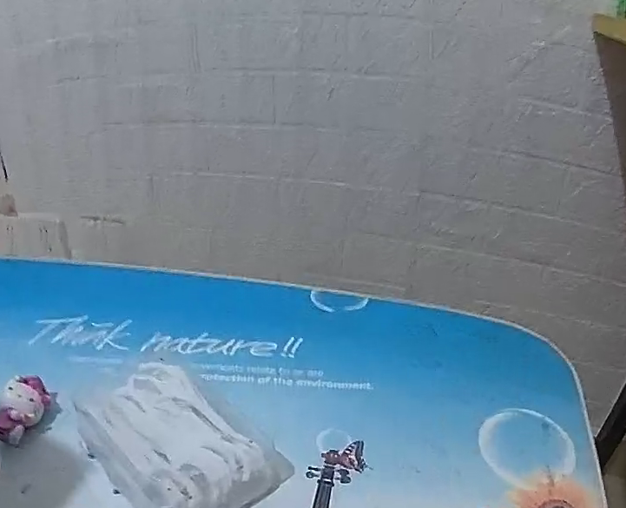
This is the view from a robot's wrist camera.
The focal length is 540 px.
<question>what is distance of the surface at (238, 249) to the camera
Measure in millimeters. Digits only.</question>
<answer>821</answer>
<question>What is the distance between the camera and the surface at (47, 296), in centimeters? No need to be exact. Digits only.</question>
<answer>31</answer>
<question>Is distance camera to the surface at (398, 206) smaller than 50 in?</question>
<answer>Yes.</answer>
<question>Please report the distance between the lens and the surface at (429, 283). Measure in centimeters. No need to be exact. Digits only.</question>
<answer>78</answer>
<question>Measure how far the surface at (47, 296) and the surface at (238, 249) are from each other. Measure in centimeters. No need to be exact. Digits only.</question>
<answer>51</answer>
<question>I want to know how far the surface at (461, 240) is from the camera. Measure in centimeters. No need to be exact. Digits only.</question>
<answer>73</answer>
